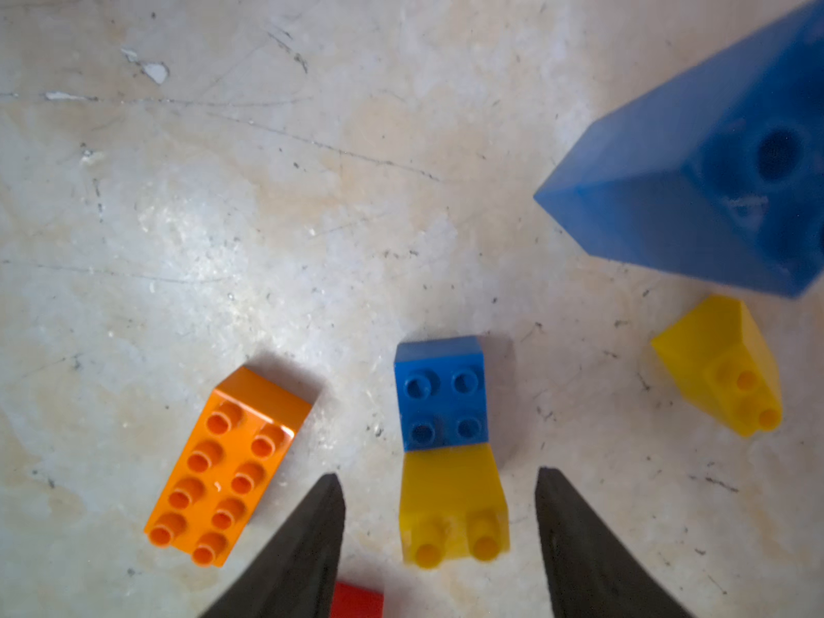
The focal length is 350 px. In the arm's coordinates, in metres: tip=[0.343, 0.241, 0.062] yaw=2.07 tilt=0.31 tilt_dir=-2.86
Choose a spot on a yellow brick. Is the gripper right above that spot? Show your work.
Yellow brick: at (448, 503)
Spot straight below the gripper: (433, 449)
Error right in the picture ≈ 0.004 m
Error up in the picture ≈ -0.006 m
Picture right, in the arm's axes = (cos(yaw), sin(yaw)) = (cos(2.07), sin(2.07)) = (-0.479, 0.878)
Picture up, in the arm's axes = (-sin(yaw), cos(yaw)) = (-0.878, -0.479)
Move = error right · picture right + error up · picture up = 0.004 · (-0.479, 0.878) + (-0.006) · (-0.878, -0.479) = (0.003, 0.006) m
New position = tip + move = (0.343, 0.241) + (0.003, 0.006) = (0.346, 0.247) m
Distance to move = √(0.003² + 0.006²) = 0.007 m
Lined up (within 0.02 m)? 0.007 < 0.02, so yes
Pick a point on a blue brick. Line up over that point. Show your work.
Blue brick: at (441, 399)
Spot straight below the gripper: (433, 449)
Error right in the picture ≈ 0.003 m
Error up in the picture ≈ 0.014 m
Picture right, in the arm's axes = (cos(yaw), sin(yaw)) = (cos(2.07), sin(2.07)) = (-0.479, 0.878)
Picture up, in the arm's axes = (-sin(yaw), cos(yaw)) = (-0.878, -0.479)
Move = error right · picture right + error up · picture up = 0.003 · (-0.479, 0.878) + 0.014 · (-0.878, -0.479) = (-0.014, -0.004) m
New position = tip + move = (0.343, 0.241) + (-0.014, -0.004) = (0.329, 0.237) m
Distance to move = √((-0.014)² + (-0.004)²) = 0.015 m
Already lined up (within 0.02 m)? 0.015 < 0.02, so yes
